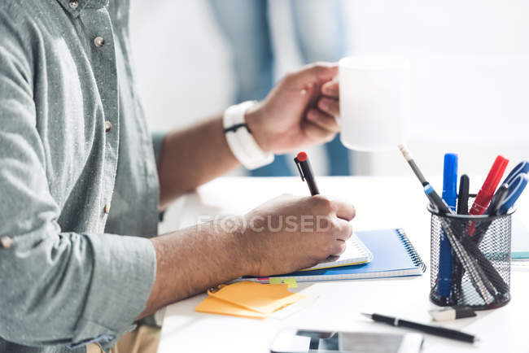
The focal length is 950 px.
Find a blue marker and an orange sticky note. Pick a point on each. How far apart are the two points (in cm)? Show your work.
Blue marker: at (443, 241), depth ≈ 85.2 cm
Orange sticky note: at (248, 299), depth ≈ 89.0 cm
Difference across the image ≈ 18.6 cm
Depth difference = 89.0 − 85.2 = 3.8 cm
Distance = √(difference across the image² + depth difference²) = √(18.6² + 3.8²) = 19.0 cm
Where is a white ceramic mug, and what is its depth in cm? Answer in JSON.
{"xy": [373, 102], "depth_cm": 100.9}
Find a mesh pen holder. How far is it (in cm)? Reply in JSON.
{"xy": [470, 259], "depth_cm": 84.3}
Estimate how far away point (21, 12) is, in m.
0.875
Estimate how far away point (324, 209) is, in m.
0.951
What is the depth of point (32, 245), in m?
0.819
